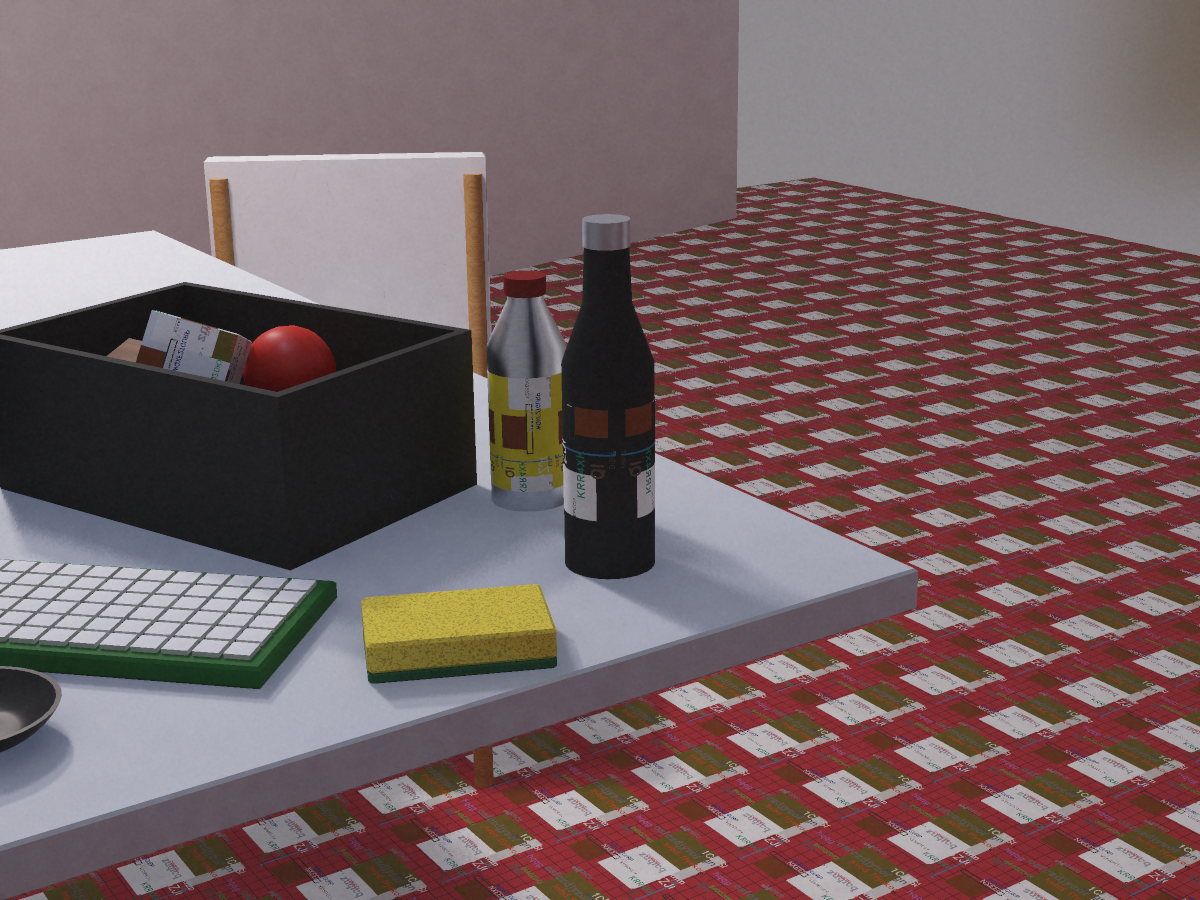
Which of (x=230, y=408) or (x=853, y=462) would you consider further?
(x=853, y=462)

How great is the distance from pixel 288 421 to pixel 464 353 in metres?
0.183

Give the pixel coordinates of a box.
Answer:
(193,348)

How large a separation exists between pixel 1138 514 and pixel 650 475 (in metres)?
2.614

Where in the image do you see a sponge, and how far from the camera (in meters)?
[457,633], 0.992 meters

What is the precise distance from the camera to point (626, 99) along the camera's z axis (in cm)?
594.4

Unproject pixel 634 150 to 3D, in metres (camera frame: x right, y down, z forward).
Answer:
(0.120, -1.041, 6.028)

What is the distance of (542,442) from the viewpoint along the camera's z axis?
4.049 ft

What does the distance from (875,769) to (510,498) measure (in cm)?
143.4

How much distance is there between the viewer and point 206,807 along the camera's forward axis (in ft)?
2.899

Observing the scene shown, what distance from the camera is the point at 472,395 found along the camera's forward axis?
1.281m

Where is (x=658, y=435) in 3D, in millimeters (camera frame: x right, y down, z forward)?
(136, -34, 4037)

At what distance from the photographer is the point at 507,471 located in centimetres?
124.3

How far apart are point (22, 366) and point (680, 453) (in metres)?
2.725

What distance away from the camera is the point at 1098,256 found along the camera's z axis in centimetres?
581.0

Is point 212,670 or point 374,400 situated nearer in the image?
point 212,670

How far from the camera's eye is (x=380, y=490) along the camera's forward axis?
121.2 centimetres

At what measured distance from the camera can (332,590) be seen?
1.091 m
